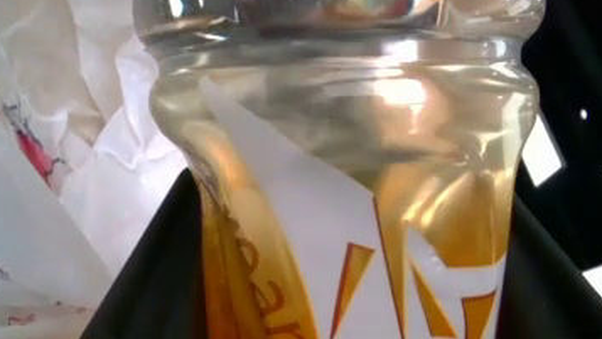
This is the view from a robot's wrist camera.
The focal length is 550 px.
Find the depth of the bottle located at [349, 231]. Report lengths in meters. around 0.080 m
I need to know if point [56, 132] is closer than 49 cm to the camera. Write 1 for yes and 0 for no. 1
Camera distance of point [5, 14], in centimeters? around 33.0 cm
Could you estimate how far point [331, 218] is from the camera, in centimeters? around 8.0 cm
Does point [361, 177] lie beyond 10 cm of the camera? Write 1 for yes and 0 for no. 0
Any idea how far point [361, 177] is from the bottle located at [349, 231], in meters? around 0.008 m
